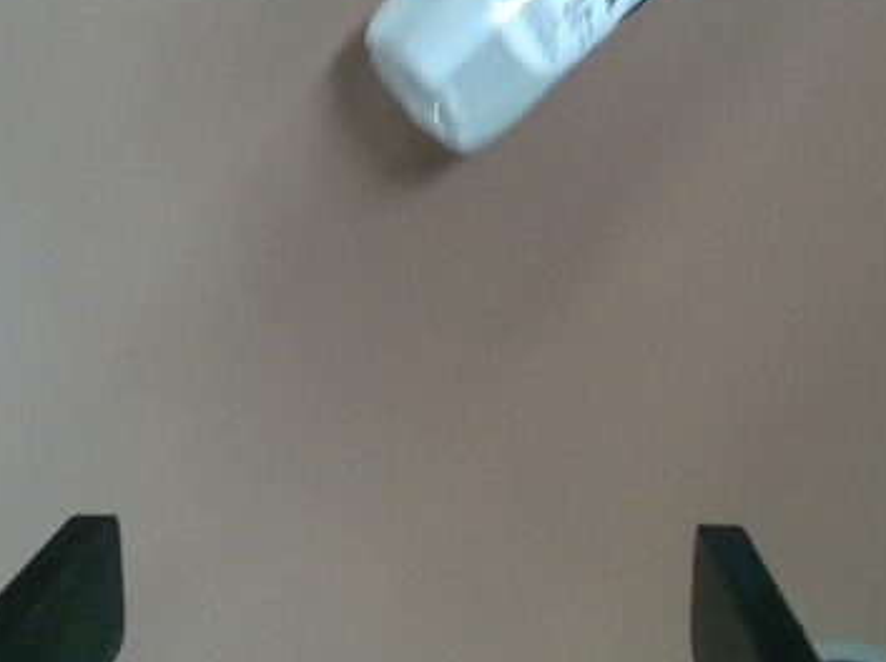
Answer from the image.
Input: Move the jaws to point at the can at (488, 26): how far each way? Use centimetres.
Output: 1.7cm to the right and 11.7cm up
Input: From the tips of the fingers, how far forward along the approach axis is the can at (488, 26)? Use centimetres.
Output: 23.6cm
